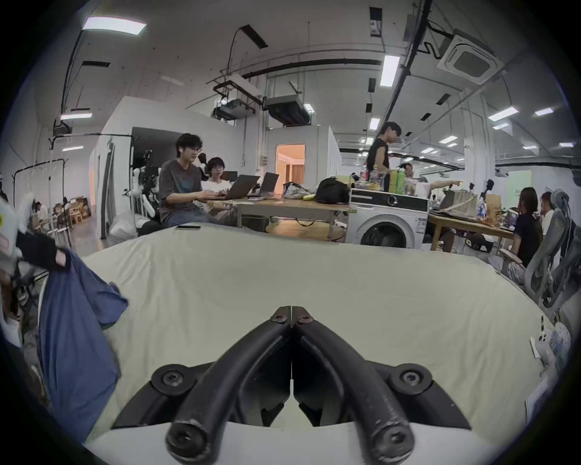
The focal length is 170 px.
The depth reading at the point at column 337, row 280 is 50.0 centimeters.
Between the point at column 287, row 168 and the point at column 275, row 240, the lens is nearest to the point at column 275, row 240.
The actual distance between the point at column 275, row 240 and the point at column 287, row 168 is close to 641.4 centimeters.
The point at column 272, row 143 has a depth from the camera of 591.4 centimeters.
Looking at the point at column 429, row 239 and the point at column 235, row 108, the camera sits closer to the point at column 429, row 239.
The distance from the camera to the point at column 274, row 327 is 8.3 centimeters.
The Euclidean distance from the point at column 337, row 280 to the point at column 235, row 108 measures 592.8 centimeters.
